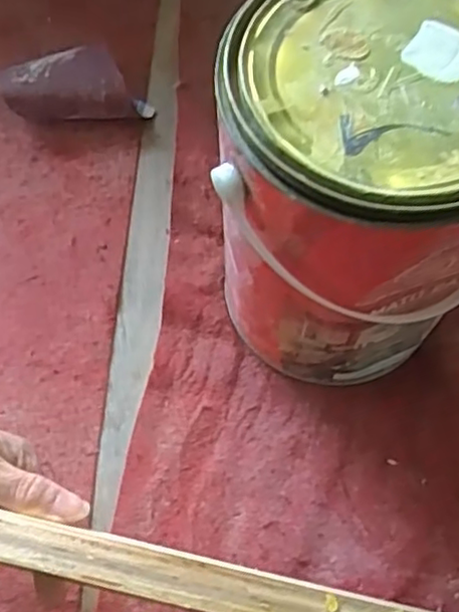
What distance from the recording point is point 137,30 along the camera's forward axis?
0.71 meters

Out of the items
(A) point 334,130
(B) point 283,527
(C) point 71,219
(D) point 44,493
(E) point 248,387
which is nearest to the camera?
(A) point 334,130

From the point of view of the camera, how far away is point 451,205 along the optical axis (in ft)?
1.01

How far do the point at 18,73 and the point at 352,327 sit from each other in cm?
39.1

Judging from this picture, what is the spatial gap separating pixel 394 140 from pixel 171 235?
291mm

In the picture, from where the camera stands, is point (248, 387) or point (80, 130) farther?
point (80, 130)

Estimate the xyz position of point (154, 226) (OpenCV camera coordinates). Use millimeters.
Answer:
(-65, -69, 590)

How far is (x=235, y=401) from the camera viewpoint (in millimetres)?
524

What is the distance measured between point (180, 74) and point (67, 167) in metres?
0.14

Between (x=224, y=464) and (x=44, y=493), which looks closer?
(x=44, y=493)

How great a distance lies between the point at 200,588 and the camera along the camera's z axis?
1.158ft

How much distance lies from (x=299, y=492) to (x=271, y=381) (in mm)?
90

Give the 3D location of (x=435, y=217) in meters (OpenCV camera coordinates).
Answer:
(0.096, -0.041, 0.310)

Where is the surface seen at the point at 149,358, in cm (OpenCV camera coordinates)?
(-6.4, 4.2, 53.6)

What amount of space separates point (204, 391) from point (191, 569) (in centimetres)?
18.6

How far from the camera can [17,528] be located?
35.8 cm

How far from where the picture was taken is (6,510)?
0.36m

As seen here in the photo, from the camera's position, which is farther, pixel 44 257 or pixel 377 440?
pixel 44 257

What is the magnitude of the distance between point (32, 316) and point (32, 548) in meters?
0.24

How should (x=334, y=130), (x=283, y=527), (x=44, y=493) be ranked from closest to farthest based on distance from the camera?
(x=334, y=130) → (x=44, y=493) → (x=283, y=527)

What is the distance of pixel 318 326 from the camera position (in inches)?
17.00

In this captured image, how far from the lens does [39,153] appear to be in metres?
0.63

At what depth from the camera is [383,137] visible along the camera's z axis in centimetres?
33.0
